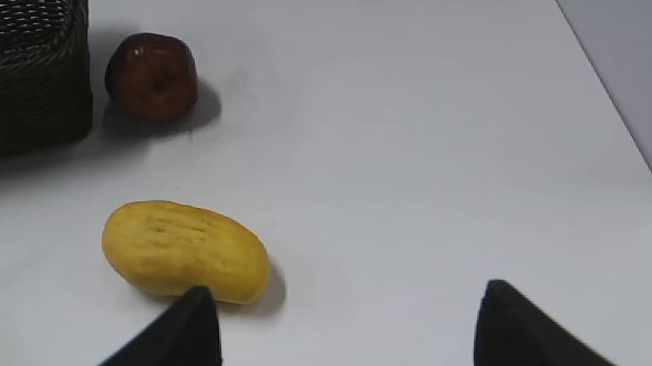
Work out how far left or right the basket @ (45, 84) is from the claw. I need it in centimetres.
20.9 centimetres left, more or less.
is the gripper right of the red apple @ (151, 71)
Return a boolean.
True
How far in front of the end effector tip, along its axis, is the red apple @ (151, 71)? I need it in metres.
The red apple @ (151, 71): 0.335 metres.
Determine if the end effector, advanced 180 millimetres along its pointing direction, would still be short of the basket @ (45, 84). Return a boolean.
True
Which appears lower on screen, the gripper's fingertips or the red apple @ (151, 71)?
The gripper's fingertips are lower in the photo.
